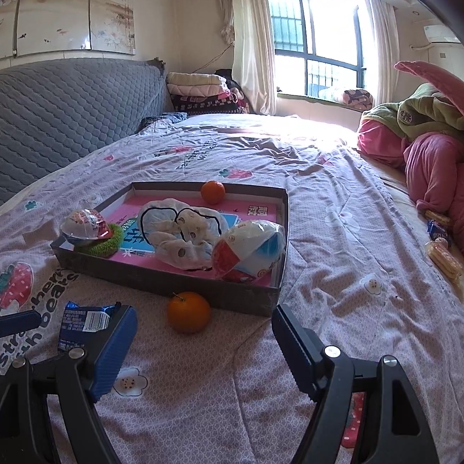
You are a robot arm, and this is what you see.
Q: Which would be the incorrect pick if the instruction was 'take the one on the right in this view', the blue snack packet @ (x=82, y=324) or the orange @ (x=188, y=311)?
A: the blue snack packet
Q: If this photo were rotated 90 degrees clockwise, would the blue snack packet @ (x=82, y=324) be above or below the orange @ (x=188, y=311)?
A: above
